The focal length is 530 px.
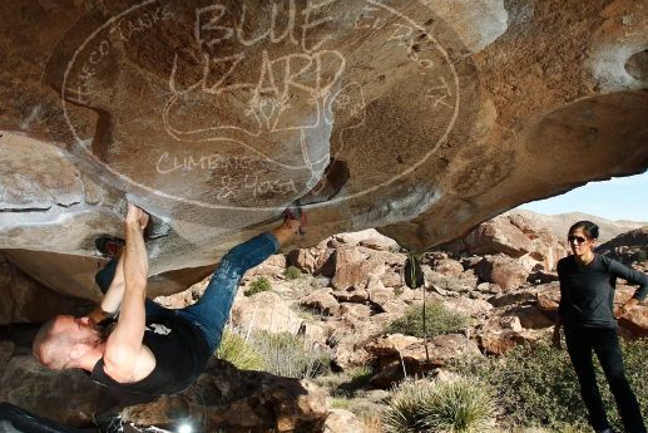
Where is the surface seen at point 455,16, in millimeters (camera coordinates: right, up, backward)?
(690, 1066, -2972)

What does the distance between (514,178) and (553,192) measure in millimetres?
775

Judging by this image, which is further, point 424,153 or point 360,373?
point 360,373

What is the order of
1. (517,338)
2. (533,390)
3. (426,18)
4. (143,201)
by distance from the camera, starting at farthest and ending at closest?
(517,338), (533,390), (143,201), (426,18)

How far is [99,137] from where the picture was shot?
111 inches

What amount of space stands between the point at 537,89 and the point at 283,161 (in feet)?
7.19

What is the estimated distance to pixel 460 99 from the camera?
14.7 feet

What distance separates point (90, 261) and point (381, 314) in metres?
15.9

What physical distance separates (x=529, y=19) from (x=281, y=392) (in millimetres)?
5311

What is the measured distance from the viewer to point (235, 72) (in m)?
2.44

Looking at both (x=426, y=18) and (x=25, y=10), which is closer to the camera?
(x=25, y=10)

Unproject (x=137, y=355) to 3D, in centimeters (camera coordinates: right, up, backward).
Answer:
(-103, -77, -281)

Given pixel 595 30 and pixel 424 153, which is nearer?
pixel 595 30

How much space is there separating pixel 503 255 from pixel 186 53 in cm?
2591

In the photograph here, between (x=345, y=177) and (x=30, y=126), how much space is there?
2.90 metres

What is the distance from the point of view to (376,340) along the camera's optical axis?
14844 mm

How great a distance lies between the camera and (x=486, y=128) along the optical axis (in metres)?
4.79

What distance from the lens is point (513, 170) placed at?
5373 millimetres

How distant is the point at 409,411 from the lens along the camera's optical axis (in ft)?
31.4

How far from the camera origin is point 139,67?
2319 millimetres

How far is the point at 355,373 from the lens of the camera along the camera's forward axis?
14.4m

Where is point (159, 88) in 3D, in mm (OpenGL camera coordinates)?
(-789, 611, -2473)

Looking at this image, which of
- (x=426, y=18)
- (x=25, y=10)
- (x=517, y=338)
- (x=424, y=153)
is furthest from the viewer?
(x=517, y=338)
